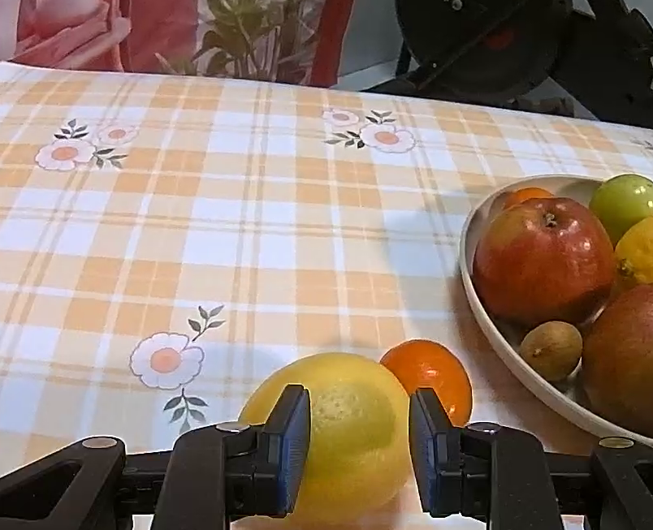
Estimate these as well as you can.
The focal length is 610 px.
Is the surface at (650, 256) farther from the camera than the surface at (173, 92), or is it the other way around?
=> the surface at (173, 92)
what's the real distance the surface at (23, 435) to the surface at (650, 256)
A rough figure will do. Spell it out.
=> twenty-nine centimetres
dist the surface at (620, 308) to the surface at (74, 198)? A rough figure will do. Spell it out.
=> twenty-eight centimetres
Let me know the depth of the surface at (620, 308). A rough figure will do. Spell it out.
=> twenty-two centimetres
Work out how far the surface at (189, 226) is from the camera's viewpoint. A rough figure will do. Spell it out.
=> thirty-one centimetres
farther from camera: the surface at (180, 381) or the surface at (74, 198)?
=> the surface at (74, 198)
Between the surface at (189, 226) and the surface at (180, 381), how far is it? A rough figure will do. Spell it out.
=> ten centimetres
